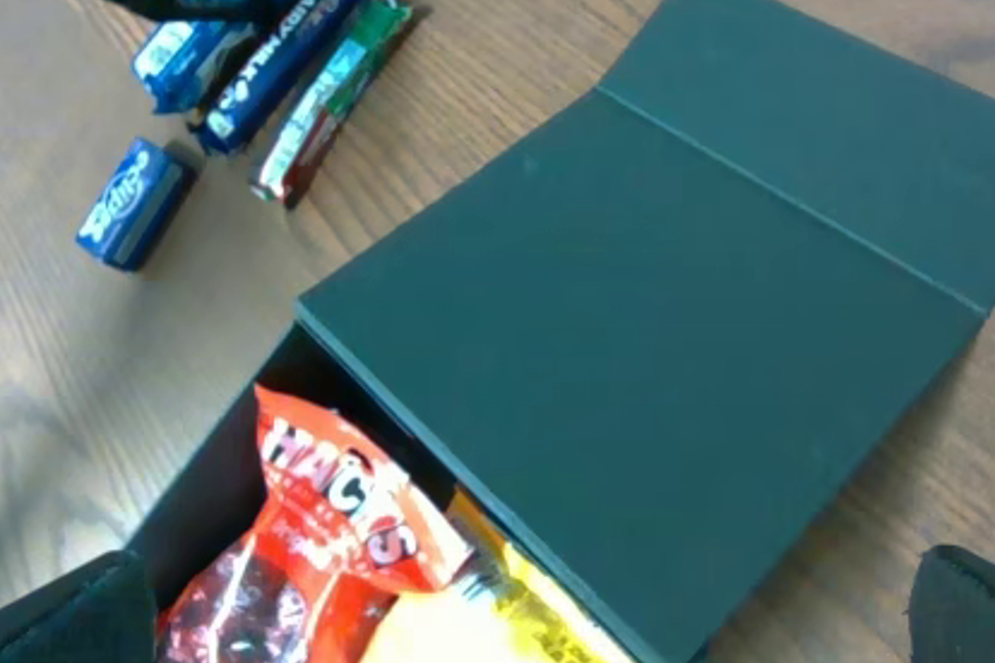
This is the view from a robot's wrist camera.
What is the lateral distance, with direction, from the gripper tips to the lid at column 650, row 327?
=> 4.9 centimeters right.
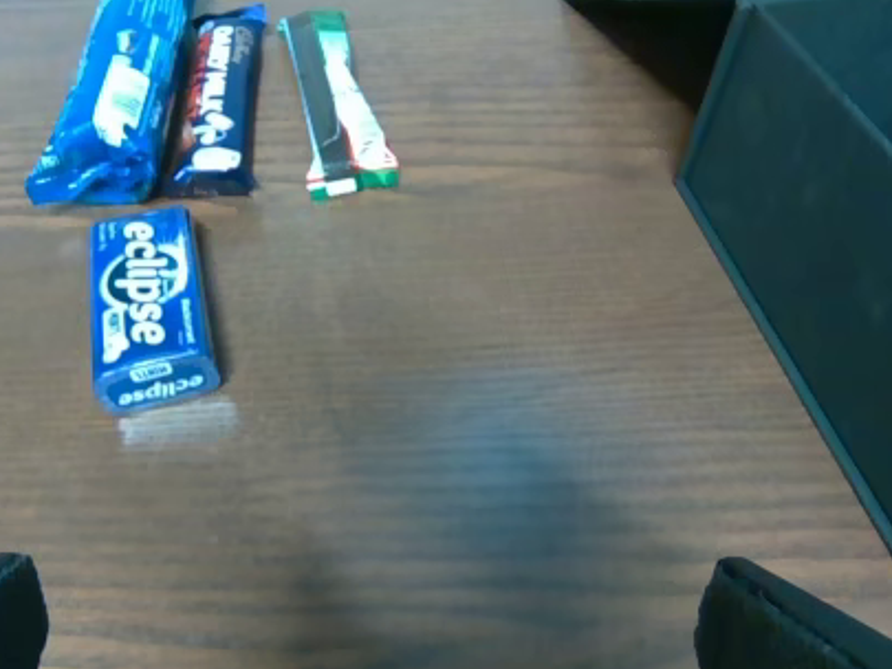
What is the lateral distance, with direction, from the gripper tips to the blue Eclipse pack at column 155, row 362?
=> 6.8 centimeters left.
